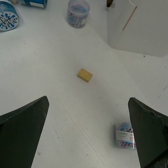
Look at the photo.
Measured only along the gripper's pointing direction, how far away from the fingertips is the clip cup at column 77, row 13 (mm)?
about 310 millimetres

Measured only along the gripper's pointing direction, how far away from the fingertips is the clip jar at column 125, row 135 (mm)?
about 29 millimetres

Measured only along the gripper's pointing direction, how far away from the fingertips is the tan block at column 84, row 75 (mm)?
about 173 millimetres

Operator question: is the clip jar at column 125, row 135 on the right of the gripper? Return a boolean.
true

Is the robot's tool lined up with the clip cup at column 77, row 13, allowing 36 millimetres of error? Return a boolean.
false

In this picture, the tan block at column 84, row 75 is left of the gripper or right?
left

